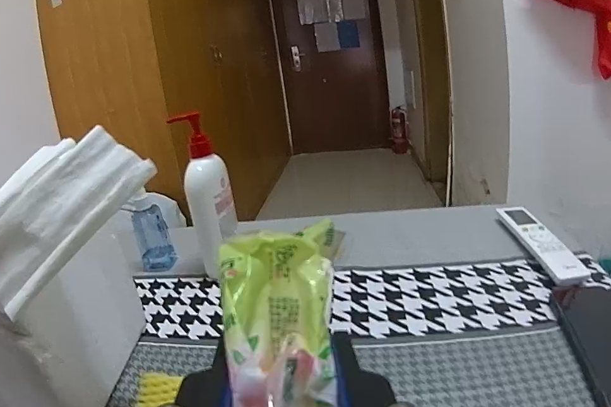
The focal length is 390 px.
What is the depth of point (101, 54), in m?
1.333
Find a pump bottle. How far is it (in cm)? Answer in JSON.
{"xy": [208, 197], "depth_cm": 42.4}
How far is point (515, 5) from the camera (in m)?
0.925
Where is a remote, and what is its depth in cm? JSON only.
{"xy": [543, 243], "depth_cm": 38.7}
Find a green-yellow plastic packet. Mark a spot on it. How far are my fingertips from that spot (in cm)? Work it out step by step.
Where the fingertips would meet: pixel (287, 348), depth ≈ 12.9 cm
Green-yellow plastic packet: pixel (278, 336), depth ≈ 10.5 cm
Ahead = object depth − fingertip depth = 10.5 − 12.9 = -2.4 cm
Right of the fingertips ≈ -0.3 cm
Down from the fingertips ≈ -1.0 cm
Distance = √(ahead² + right² + down²) = √((-2.4)² + (-0.3)² + (-1.0)²) = 2.6 cm
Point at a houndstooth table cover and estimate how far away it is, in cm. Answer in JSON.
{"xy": [440, 296], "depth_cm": 37.0}
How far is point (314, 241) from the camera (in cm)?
12.8
